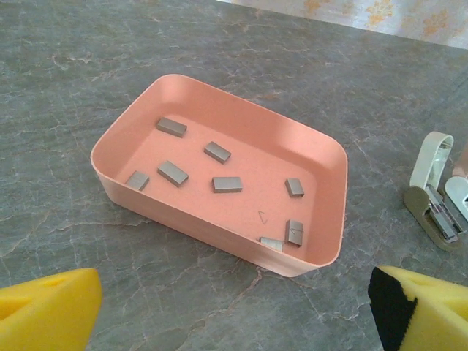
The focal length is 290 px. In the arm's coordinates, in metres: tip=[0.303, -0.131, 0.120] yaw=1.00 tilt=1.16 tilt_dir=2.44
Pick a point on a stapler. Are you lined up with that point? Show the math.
Stapler: pixel (431, 196)
Where the gripper would land if lowered vertically: (186, 341)
Gap right in the picture ≈ 0.222 m
Gap up in the picture ≈ 0.130 m
Picture right, in the arm's axes = (cos(yaw), sin(yaw)) = (cos(1.00), sin(1.00)) = (0.540, 0.841)
Picture up, in the arm's axes = (-sin(yaw), cos(yaw)) = (-0.841, 0.540)
Move = gap right × picture right + gap up × picture up = 0.222 × (0.540, 0.841) + 0.130 × (-0.841, 0.540) = (0.011, 0.257) m
Target = tip + move = (0.303, -0.131) + (0.011, 0.257) = (0.314, 0.126) m
Length of the move = √(0.011² + 0.257²) = 0.257 m
Lined up (within 0.02 m)? 0.257 ≥ 0.02, so no
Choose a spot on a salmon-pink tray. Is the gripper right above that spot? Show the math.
Salmon-pink tray: pixel (212, 228)
Where the gripper would land if lowered vertically: (186, 341)
Gap right in the picture ≈ 0.006 m
Gap up in the picture ≈ 0.060 m
Picture right, in the arm's axes = (cos(yaw), sin(yaw)) = (cos(1.00), sin(1.00)) = (0.540, 0.841)
Picture up, in the arm's axes = (-sin(yaw), cos(yaw)) = (-0.841, 0.540)
Move = gap right × picture right + gap up × picture up = 0.006 × (0.540, 0.841) + 0.060 × (-0.841, 0.540) = (-0.047, 0.037) m
Target = tip + move = (0.303, -0.131) + (-0.047, 0.037) = (0.256, -0.094) m
Length of the move = √((-0.047)² + 0.037²) = 0.060 m
Lined up (within 0.02 m)? 0.060 ≥ 0.02, so no
